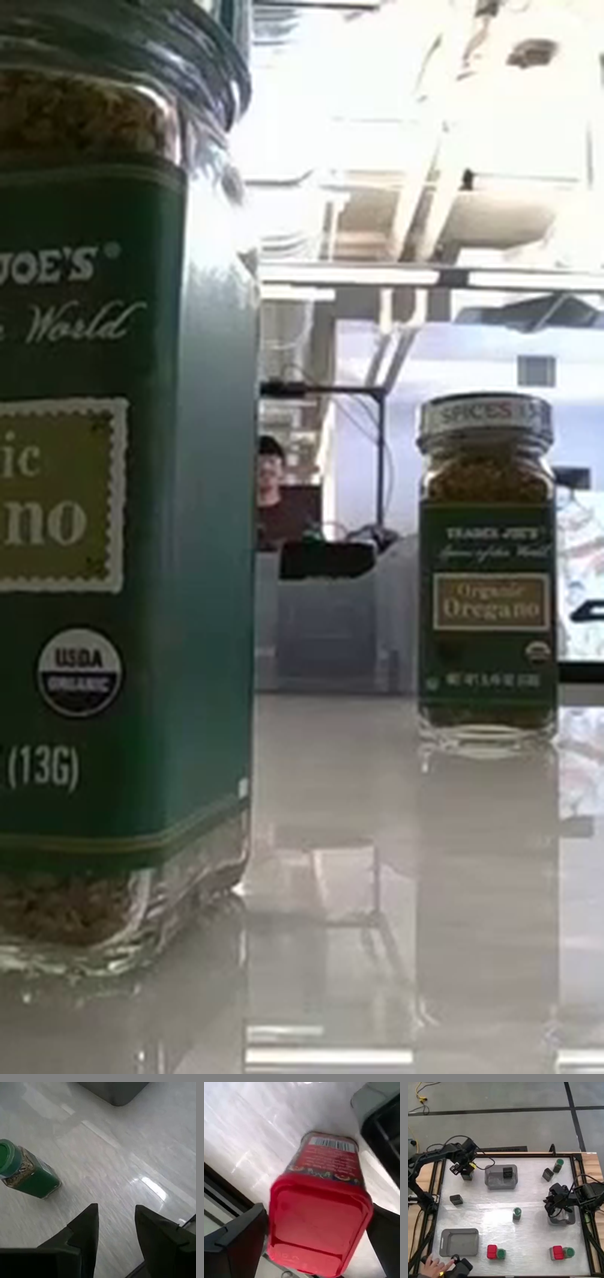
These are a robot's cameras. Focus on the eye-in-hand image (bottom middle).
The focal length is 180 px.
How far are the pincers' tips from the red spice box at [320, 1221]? I'd put it at 1.0 inches.
